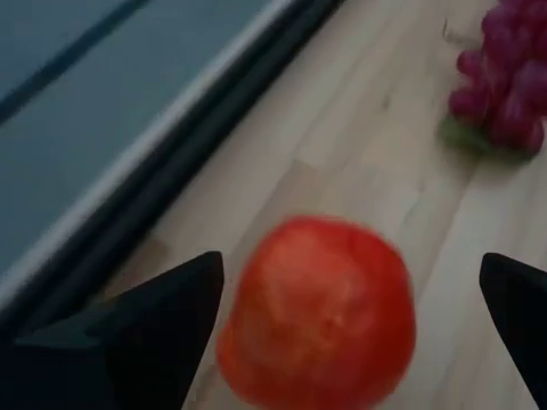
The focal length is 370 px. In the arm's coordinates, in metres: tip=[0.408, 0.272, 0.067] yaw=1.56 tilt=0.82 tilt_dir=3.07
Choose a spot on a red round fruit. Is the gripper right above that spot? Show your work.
Red round fruit: at (317, 341)
Where the gripper would land: (338, 318)
Error right in the picture: about -0.013 m
Error up in the picture: about -0.018 m
Picture right, in the arm's axes = (cos(yaw), sin(yaw)) = (cos(1.56), sin(1.56)) = (0.011, 1.000)
Picture up, in the arm's axes = (-sin(yaw), cos(yaw)) = (-1.000, 0.011)
Move = error right * picture right + error up * picture up = -0.013 * (0.011, 1.000) + (-0.018) * (-1.000, 0.011) = (0.018, -0.013) m
Goal = tip + move = (0.408, 0.272) + (0.018, -0.013) = (0.426, 0.259) m
Distance to move = sqrt(0.018^2 + (-0.013)^2) = 0.022 m
Lined up (within 0.02 m)? 0.022 >= 0.02, so no
